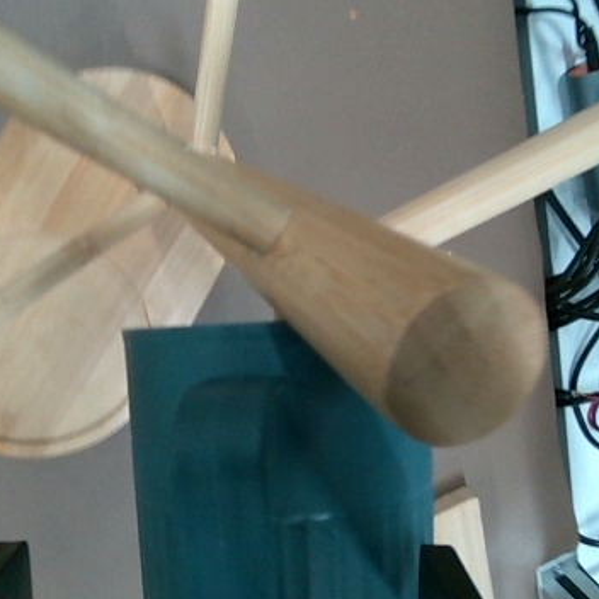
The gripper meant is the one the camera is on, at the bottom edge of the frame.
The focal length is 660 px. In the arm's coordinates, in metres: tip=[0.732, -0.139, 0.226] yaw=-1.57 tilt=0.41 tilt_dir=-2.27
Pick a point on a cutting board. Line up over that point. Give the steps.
Cutting board: at (31, 387)
Going straight down, the gripper lands at: (224, 583)
Error right in the picture ≈ -0.049 m
Error up in the picture ≈ -0.033 m (as if seen from straight overhead; perspective puts the point's pixel above the landing spot)
Picture right, in the arm's axes = (cos(yaw), sin(yaw)) = (cos(-1.57), sin(-1.57)) = (0.001, -1.000)
Picture up, in the arm's axes = (-sin(yaw), cos(yaw)) = (1.000, 0.001)
Move = error right · picture right + error up · picture up = -0.049 · (0.001, -1.000) + (-0.033) · (1.000, 0.001) = (-0.033, 0.049) m
Target = tip + move = (0.732, -0.139) + (-0.033, 0.049) = (0.699, -0.090) m
Distance to move = √((-0.033)² + 0.049²) = 0.059 m
Lined up already (within 0.02 m)? 0.059 ≥ 0.02, so no
